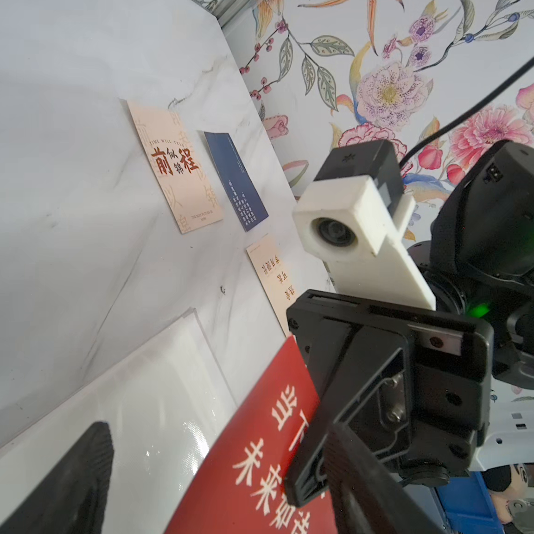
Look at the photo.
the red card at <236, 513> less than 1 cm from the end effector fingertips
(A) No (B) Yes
(A)
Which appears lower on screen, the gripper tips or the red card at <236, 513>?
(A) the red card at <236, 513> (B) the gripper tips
(A)
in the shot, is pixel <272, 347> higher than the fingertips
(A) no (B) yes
(B)
